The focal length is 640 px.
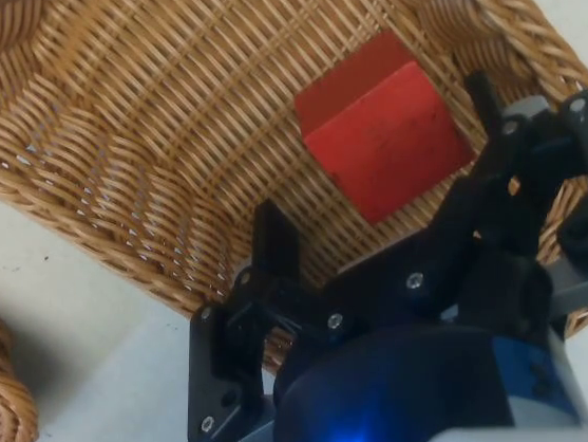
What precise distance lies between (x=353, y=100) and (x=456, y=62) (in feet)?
0.238

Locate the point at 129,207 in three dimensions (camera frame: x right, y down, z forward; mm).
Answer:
(-72, -6, 281)

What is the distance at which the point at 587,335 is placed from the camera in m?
0.402

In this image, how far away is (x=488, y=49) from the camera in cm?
25.6

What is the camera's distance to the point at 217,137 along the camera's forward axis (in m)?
0.301

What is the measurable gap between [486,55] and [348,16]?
5.9 centimetres

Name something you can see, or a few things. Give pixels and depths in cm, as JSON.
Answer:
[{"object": "weave", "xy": [115, 112], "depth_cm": 29.1}, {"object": "cube", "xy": [384, 133], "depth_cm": 24.4}]

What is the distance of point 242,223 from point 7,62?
12.6cm

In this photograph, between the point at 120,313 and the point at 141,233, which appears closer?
the point at 141,233

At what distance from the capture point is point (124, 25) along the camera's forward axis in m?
0.274

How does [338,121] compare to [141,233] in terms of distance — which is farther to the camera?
[141,233]

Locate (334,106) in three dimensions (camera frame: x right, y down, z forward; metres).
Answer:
(0.015, -0.044, 0.248)

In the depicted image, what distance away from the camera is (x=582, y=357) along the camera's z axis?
0.412m

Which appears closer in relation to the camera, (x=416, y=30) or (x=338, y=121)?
(x=338, y=121)

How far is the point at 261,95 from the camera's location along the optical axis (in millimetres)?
292

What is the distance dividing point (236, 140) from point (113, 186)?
0.060 meters

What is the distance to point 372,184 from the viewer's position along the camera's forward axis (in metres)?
0.254

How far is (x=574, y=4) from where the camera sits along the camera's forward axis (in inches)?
11.37
